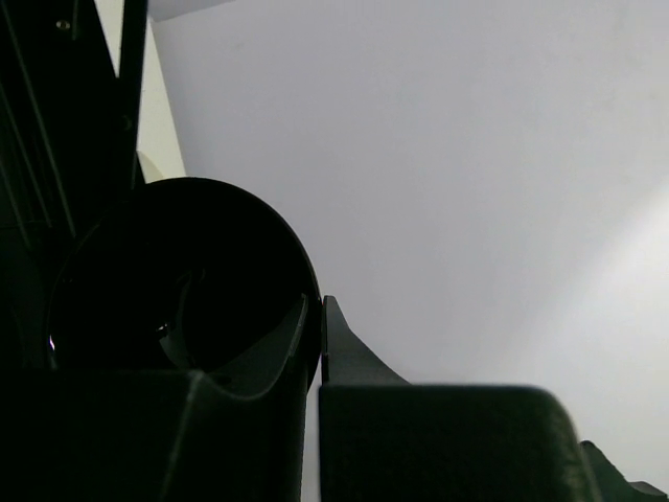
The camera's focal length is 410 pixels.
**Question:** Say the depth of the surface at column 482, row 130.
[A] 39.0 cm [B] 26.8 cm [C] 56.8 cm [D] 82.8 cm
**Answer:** [C]

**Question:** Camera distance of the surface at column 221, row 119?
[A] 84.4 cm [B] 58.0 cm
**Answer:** [B]

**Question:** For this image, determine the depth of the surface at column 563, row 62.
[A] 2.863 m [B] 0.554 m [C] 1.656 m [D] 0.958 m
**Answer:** [B]

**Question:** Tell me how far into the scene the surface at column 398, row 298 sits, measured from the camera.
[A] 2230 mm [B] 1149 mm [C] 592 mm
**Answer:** [C]

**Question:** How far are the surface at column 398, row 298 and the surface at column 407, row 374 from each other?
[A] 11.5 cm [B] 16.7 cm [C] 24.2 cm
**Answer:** [A]

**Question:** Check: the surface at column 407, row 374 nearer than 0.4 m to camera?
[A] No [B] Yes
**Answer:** [A]

